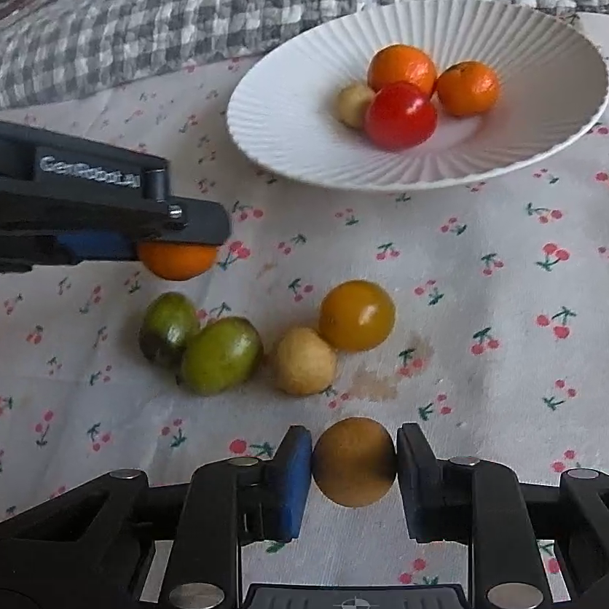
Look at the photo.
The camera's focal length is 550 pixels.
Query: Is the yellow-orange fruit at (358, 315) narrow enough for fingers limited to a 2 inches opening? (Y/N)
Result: Y
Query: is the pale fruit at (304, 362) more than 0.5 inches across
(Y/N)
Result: Y
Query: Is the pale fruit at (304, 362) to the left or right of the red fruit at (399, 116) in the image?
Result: left
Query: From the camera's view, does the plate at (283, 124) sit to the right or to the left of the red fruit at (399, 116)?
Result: left
